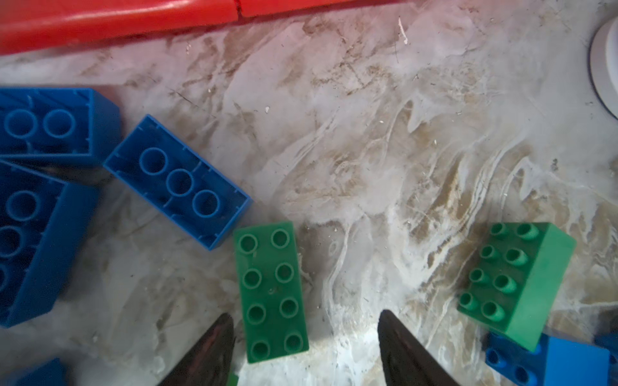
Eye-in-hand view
Counting sideways only, which of the blue lego at (179, 182) or the green lego at (516, 278) sits farther from the left side of the frame?
the green lego
Which direction would be a mistaken instruction for sliding from the blue brick at (541, 365) over to the small green brick at (265, 244) in this image, left or right?
right
Sliding the blue brick at (541, 365) straight sideways in the image until it meets the blue lego at (179, 182), which direction would it travel: right or left?
left
Mirror this picture across its vertical midline: is the green lego at (516, 278) now right or left of centre?
left
Cropping slivers off the image's lower edge, which object is lost sooner, the small green brick at (265, 244) or the blue lego at (179, 182)?
the small green brick
